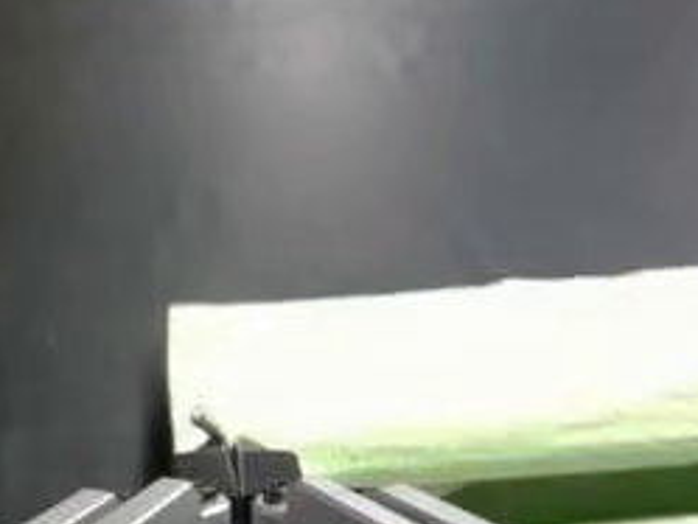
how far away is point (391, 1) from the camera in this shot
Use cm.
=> Approx. 57 centimeters
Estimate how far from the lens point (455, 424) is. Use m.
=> Approx. 0.28 meters
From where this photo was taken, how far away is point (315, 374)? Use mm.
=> Approx. 300 millimeters
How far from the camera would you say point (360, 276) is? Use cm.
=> Approx. 37 centimeters
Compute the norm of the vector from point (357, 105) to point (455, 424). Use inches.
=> Approx. 9 inches
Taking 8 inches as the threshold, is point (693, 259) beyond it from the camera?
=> Yes
